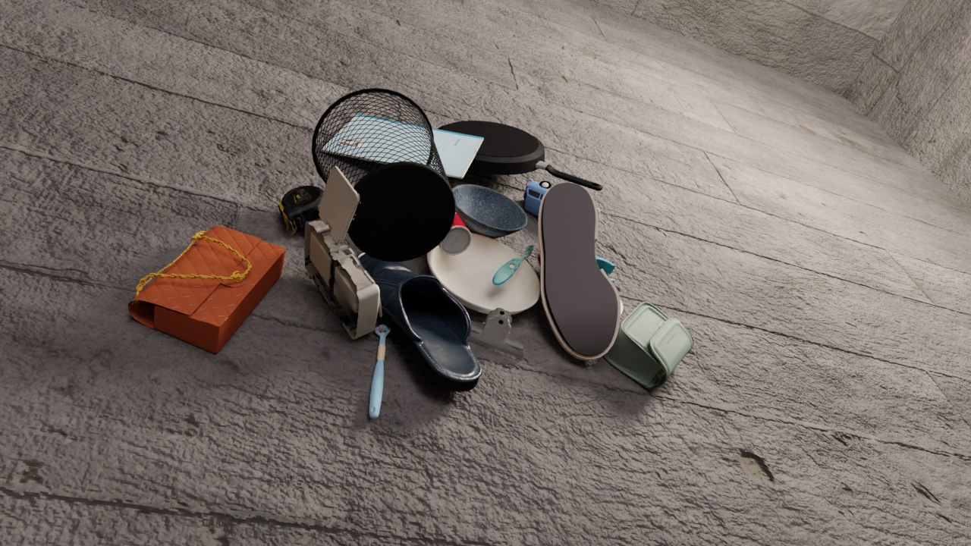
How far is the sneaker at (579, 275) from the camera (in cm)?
109.2
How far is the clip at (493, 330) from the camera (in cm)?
96.9
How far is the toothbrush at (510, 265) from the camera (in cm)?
106.7
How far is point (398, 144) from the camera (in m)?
1.26
